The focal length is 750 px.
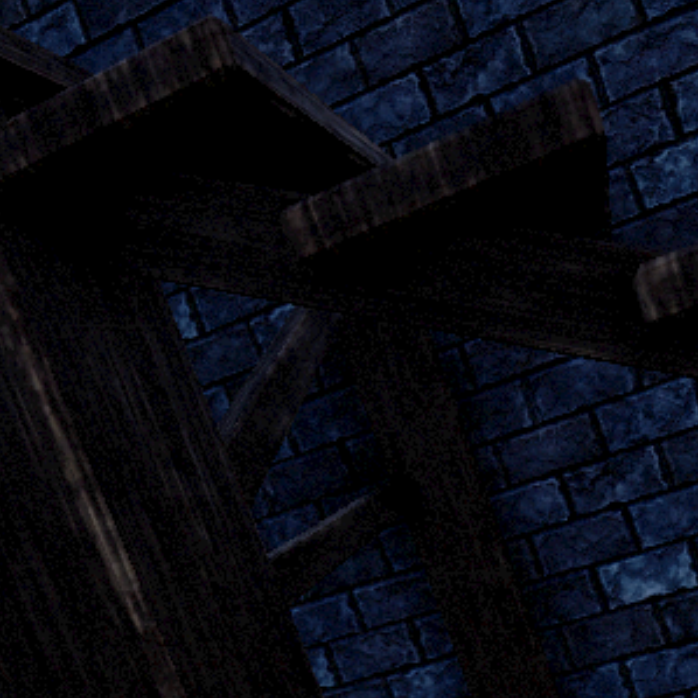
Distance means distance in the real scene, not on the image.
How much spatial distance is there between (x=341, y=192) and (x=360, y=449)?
2121 mm

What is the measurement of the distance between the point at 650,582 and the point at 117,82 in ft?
7.71

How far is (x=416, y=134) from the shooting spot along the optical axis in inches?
110

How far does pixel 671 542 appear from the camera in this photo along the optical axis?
2.47m

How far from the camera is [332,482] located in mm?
2920

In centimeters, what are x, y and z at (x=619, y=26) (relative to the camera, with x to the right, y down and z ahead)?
(91, -104, 255)

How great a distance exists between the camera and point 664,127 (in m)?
2.49

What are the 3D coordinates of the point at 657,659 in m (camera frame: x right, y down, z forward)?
(1.14, 1.15, 2.48)

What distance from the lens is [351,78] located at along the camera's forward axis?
287 cm

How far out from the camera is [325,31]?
2.91 metres

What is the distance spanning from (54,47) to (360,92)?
1.22 metres

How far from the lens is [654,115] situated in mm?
2505

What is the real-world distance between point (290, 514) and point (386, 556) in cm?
42

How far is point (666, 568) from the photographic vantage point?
8.11 feet

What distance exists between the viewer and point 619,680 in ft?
8.29

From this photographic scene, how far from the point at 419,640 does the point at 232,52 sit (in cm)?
244

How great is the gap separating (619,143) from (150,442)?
2.06 m

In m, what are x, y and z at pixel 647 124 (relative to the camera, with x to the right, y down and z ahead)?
(1.01, -0.73, 2.51)
